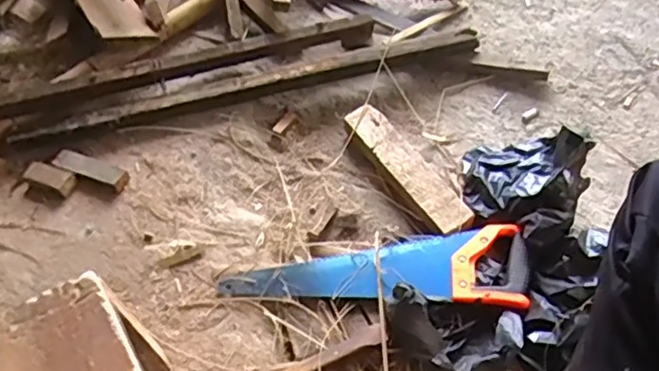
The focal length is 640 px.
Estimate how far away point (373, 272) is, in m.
0.845
